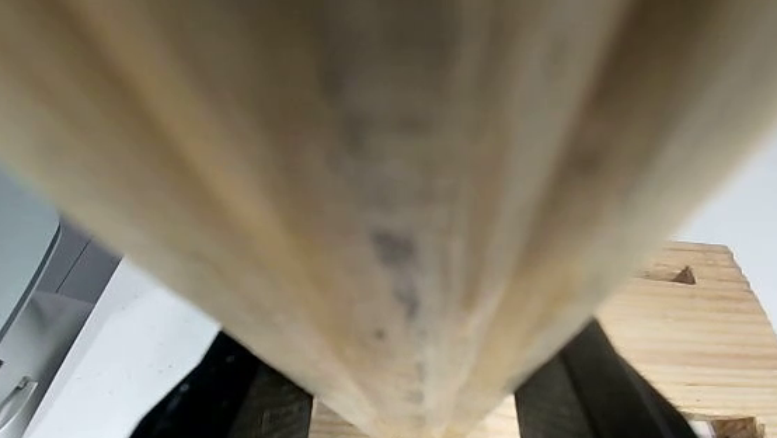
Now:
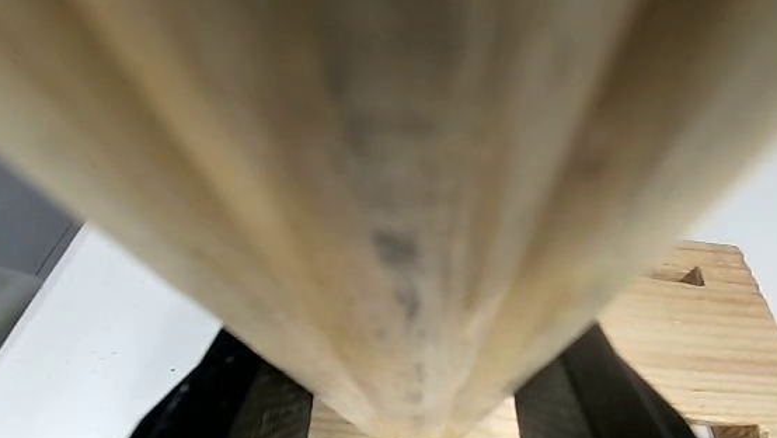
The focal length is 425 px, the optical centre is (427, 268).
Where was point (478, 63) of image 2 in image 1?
moved
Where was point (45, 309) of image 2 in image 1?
[106, 329]
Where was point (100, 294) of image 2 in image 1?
[158, 312]
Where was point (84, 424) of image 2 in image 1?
hidden
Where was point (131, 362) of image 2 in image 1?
hidden
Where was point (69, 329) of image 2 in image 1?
[132, 346]
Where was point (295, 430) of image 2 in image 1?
on the gripper
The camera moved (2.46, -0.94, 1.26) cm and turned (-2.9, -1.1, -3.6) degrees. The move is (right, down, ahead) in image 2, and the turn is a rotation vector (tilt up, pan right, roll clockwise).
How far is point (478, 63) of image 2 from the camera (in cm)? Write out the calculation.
In image 1: it moved, so can't triangulate
Depth by eye ≈ 3.6 cm
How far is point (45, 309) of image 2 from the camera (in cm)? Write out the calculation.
In image 1: (106, 329)
Lens distortion: small
Without the rotation = (106, 329) rotated by (2.9, 1.1, 3.6) degrees = (118, 287)
Parallax in x = 118 - 45 = 73 px
Pixels from centre = 118 - 427 = -309 px
Depth = (focal length × move right - pixels from centre × move ahead) / parallax = (425 × 2.46 - (-309) × 1.26) / 73 = (1045.5 - (-389.34)) / 73 = 1434.84 / 73 = 19.7 cm
